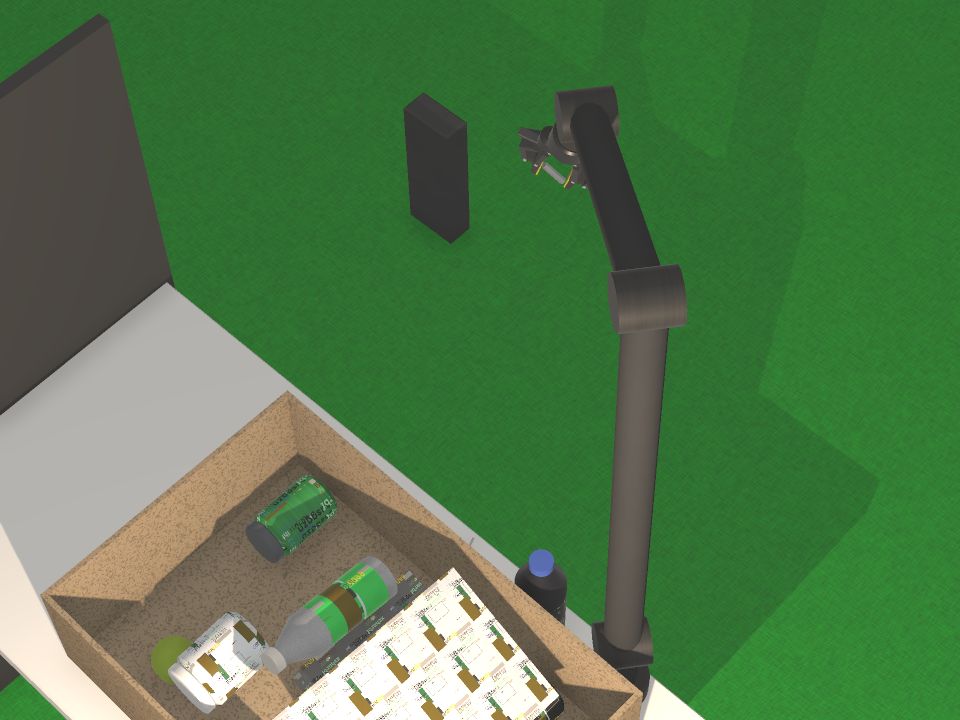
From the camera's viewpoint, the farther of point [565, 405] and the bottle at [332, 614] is point [565, 405].
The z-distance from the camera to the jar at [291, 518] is 8.0 feet.
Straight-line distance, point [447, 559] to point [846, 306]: 4.4 feet.
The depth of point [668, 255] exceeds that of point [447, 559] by 3.8 feet.
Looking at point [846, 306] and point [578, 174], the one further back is point [846, 306].
